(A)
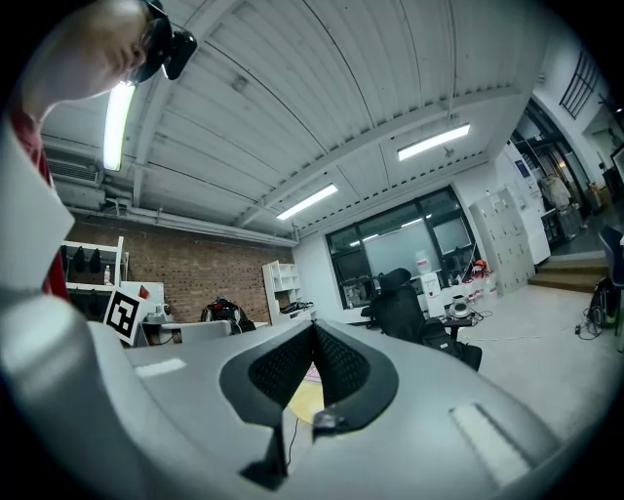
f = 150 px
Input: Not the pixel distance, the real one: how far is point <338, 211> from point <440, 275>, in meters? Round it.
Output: around 2.9 meters
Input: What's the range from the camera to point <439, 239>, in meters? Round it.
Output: around 2.8 meters
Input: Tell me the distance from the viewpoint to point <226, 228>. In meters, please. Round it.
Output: around 2.5 meters
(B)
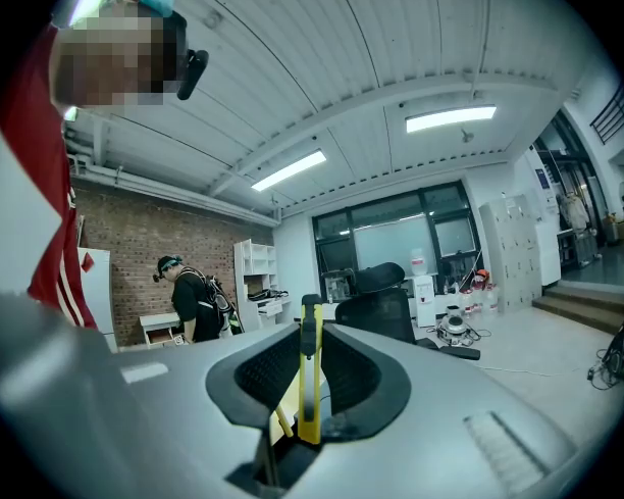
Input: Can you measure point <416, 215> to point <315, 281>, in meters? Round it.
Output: around 2.6 meters
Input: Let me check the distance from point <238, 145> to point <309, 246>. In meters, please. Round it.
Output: around 2.4 meters
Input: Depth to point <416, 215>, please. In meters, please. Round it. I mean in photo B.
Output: around 2.8 meters
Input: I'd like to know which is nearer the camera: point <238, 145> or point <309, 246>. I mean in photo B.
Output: point <238, 145>
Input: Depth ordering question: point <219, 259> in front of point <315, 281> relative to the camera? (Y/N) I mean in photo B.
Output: Y
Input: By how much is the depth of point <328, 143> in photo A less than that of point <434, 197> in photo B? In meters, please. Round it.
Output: 0.9 meters
